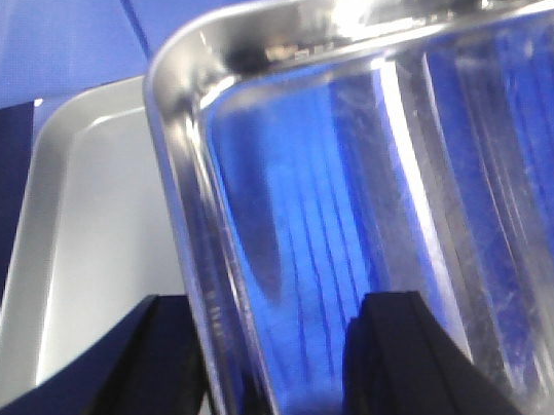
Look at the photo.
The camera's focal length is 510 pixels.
Say the depth of the tray at (393, 159). Use cm. Tell me briefly.
=> Estimated at 18.3 centimeters.
how far away is point (323, 81) from the camera in this shot
Use cm. Tell me briefly.
=> 17.5 centimeters.
From where this photo was taken, how far away is point (47, 371), in cm? Tell me briefly.
=> The camera is 23.2 centimeters from point (47, 371).
distance from camera to point (8, 120), in cm? Tell me briefly.
=> It's 29.0 centimeters away.
What is the distance between the camera and point (520, 236), in cm? Tell me briefly.
=> Looks like 18.5 centimeters.
the depth at point (303, 279), in cm? Tell me briefly.
=> 16.2 centimeters.
